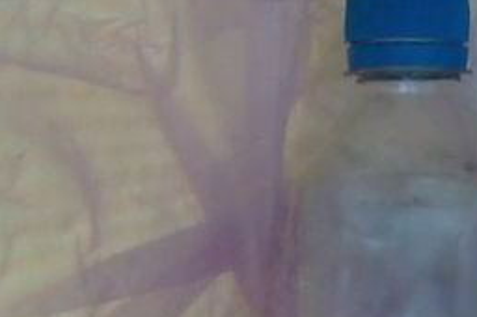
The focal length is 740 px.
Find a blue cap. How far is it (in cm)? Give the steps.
Position in the image: (405, 17)
Edges: (345, 23), (468, 23)
Apparent span = 468 - 345 = 123 px
Physical span: about 3.0 cm
Distance = focal length * physical span / apparent span = 740 * 3.0 / 123 = 18.0 cm
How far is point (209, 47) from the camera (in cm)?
23.0
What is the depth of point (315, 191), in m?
0.185
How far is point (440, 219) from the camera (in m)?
0.175
